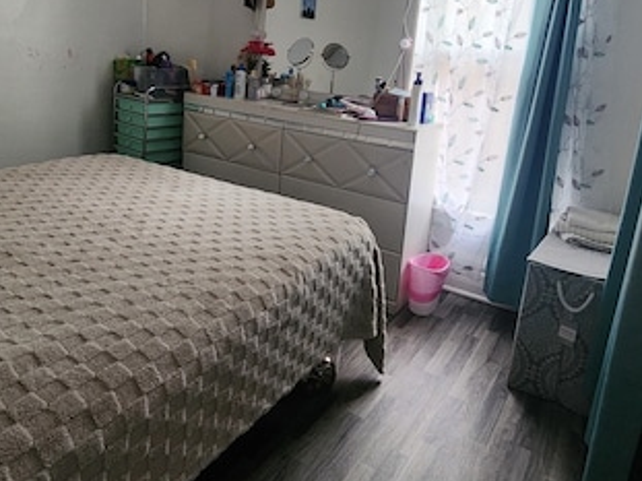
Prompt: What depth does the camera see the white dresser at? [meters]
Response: The white dresser appears at a camera distance of 2.99 m.

